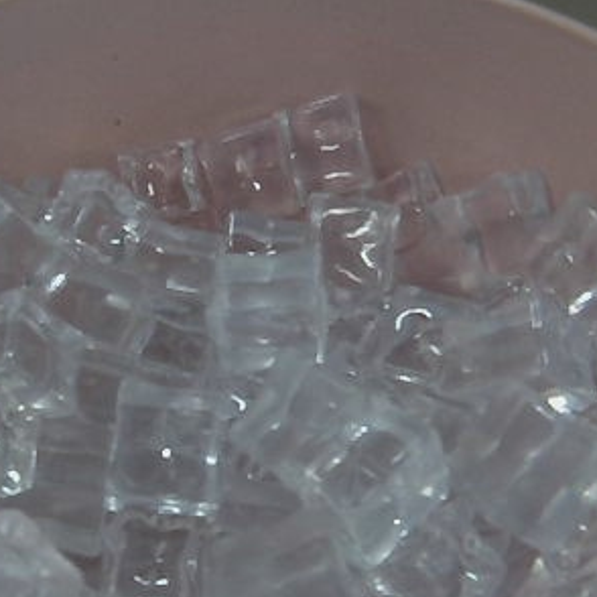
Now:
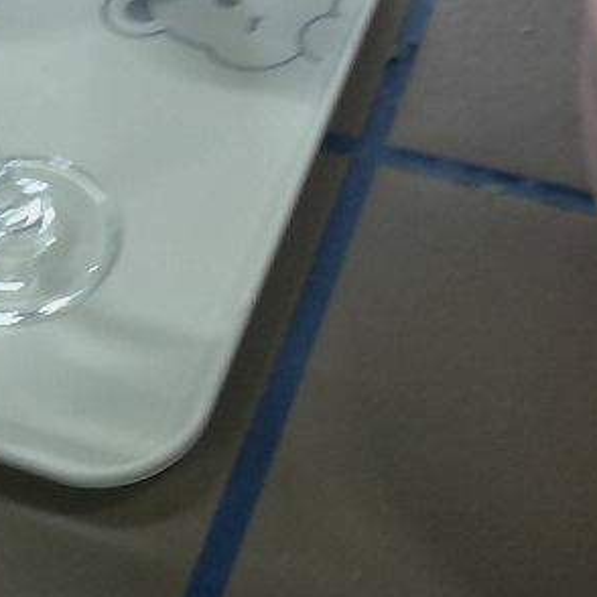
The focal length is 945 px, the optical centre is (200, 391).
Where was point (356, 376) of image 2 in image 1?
out of view
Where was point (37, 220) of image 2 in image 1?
out of view
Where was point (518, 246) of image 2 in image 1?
out of view
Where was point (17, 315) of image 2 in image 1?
out of view
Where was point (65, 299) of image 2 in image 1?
out of view
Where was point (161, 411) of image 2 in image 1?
out of view
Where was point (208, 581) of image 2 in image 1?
out of view
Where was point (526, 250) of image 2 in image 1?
out of view
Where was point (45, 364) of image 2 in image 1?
out of view
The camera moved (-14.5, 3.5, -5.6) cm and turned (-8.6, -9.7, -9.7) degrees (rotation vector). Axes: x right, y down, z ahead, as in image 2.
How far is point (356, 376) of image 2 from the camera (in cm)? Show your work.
Match in image 1: out of view, so can't triangulate
Depth ≈ 28.1 cm
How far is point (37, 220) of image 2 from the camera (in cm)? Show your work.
Match in image 1: out of view, so can't triangulate
Depth ≈ 31.2 cm
